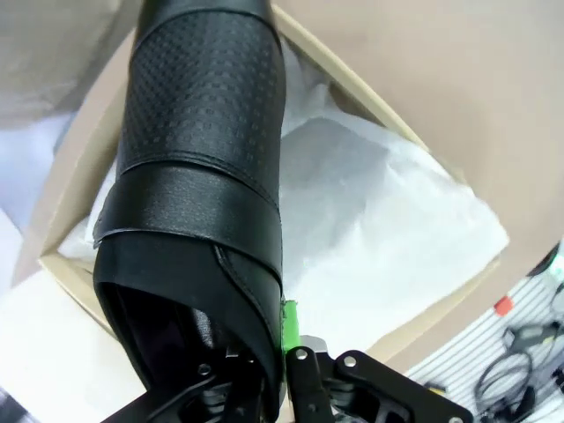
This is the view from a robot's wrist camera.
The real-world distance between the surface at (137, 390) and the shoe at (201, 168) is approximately 50.0 cm.
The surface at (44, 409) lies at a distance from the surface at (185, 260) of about 67.2 cm.
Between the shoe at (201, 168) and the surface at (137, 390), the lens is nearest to the shoe at (201, 168).
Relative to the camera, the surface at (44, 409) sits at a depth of 42.9 cm.
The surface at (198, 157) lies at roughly 9.4 cm from the camera.
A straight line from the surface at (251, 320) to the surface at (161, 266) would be 3.0 cm long.
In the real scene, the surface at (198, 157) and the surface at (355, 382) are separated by 8.6 cm, point to point.
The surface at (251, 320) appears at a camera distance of 9.1 cm.
